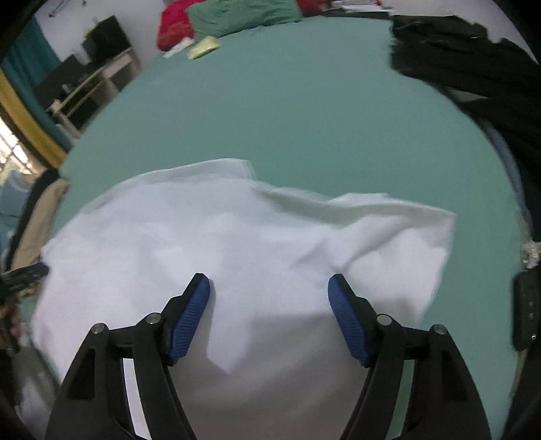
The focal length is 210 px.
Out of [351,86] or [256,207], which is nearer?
[256,207]

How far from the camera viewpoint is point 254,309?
11.9 cm

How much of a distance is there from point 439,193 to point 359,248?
0.10 m

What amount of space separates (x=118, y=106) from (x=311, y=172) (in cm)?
80.0

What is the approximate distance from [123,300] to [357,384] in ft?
0.62

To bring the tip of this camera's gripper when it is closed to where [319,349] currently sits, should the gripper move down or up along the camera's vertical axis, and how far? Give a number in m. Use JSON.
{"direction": "down", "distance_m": 0.034}

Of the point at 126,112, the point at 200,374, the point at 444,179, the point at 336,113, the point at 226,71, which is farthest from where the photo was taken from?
the point at 126,112

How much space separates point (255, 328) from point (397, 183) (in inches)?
5.93

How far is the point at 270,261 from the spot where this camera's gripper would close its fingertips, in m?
0.01

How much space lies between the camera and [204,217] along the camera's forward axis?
16.3cm

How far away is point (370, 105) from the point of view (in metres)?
0.20

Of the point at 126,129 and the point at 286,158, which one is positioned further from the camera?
the point at 126,129

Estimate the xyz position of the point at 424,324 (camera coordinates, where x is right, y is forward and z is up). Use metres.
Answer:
(0.099, 0.093, -0.063)

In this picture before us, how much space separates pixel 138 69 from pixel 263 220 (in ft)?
7.08

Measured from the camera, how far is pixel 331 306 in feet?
0.36

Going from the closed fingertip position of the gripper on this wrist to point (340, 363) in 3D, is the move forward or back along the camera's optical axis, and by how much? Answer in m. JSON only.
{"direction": "back", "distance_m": 0.035}

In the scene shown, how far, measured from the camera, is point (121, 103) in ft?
1.78

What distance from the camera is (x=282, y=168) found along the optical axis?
177mm

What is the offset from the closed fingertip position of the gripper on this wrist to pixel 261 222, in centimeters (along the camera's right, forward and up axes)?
(-0.6, 1.7, 3.8)

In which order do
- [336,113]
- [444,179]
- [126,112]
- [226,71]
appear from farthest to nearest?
[126,112] > [226,71] > [336,113] > [444,179]

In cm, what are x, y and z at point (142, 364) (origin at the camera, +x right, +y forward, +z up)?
(-4.4, 5.0, -4.8)

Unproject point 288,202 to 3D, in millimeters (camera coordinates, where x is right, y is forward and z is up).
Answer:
(14, 145, 15)

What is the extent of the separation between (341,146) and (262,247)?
0.386 ft

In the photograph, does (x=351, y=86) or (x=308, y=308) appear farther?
(x=351, y=86)

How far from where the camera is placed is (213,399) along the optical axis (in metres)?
0.09

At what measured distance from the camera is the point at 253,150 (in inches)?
7.77

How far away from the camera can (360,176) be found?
155mm
